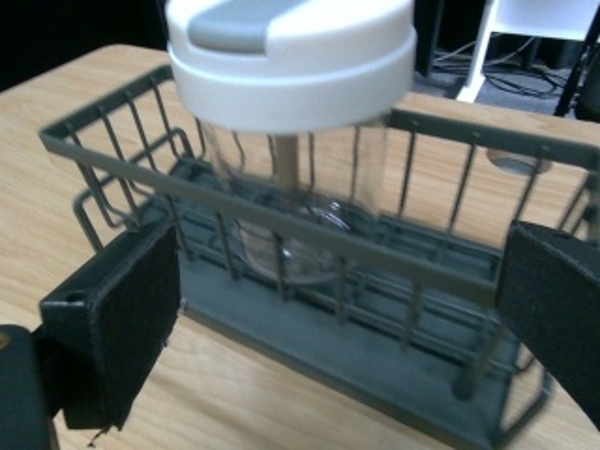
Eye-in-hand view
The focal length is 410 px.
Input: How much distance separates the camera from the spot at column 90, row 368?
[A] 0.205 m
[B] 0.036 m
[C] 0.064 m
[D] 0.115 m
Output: C
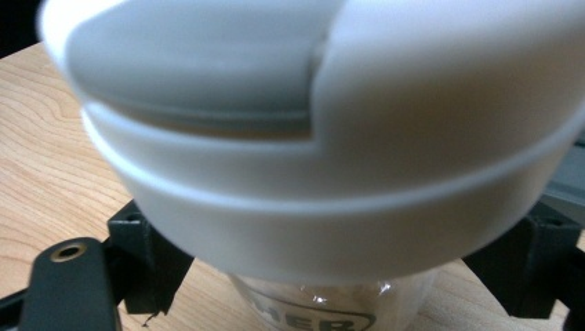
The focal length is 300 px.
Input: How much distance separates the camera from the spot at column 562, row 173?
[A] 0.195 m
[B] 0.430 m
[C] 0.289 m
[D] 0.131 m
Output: D
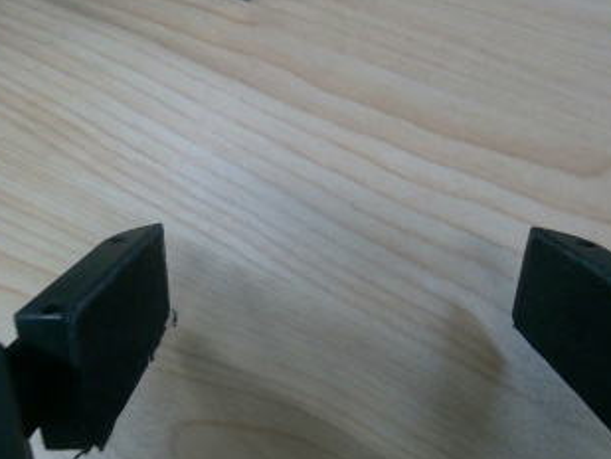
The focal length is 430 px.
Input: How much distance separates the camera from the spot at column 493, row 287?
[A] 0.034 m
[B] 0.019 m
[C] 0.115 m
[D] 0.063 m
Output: C
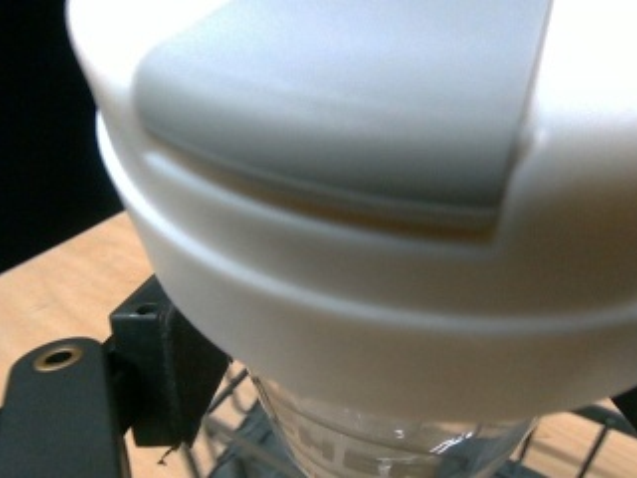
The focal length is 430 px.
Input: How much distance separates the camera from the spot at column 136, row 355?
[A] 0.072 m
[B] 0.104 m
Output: A
